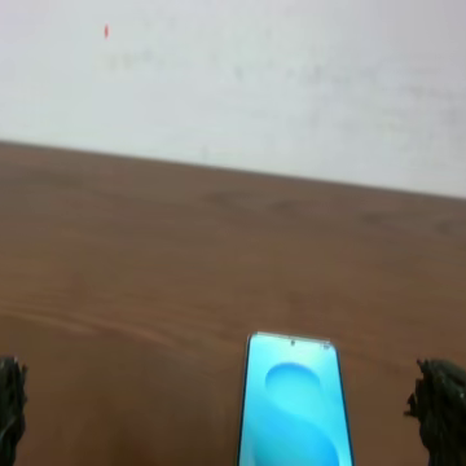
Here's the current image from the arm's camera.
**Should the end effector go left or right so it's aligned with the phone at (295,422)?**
I'm going with right.

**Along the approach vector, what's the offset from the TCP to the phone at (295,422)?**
Approx. 0.115 meters.

